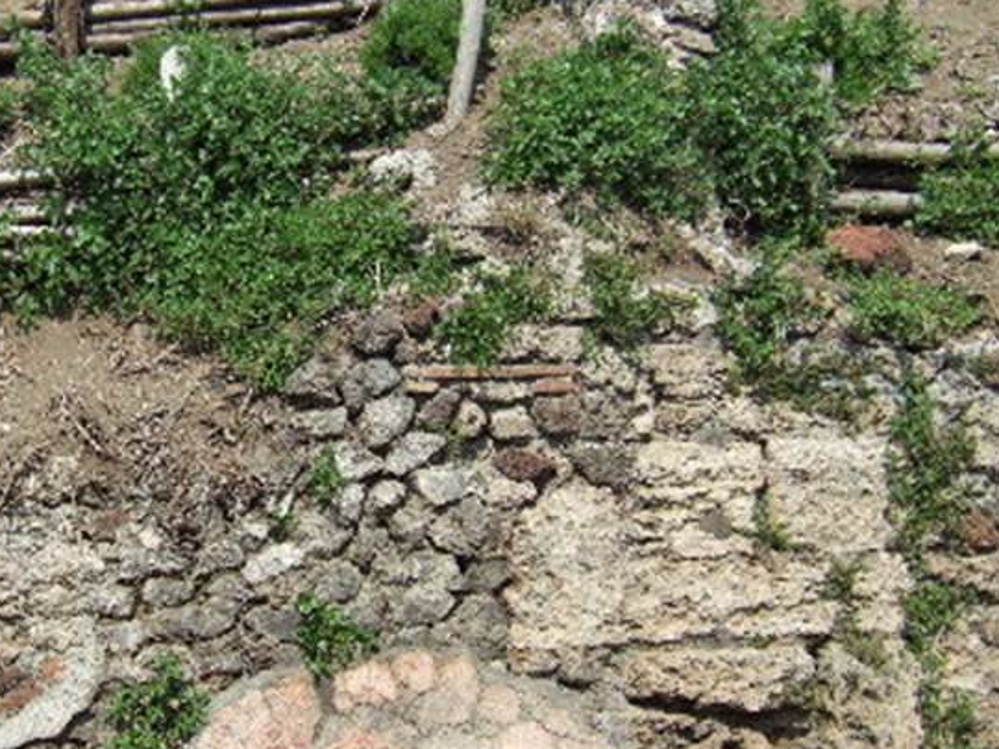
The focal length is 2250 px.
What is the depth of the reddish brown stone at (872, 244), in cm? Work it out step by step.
Edge pixels: (824, 244), (907, 251)
Real span ≈ 29.7 cm
Span in pixels = √((907 − 824)² + (251 − 244)²) = 83 px
Depth = focal length × real span ÷ span in pixels = 2250 × 29.7 ÷ 83 = 805.1 cm
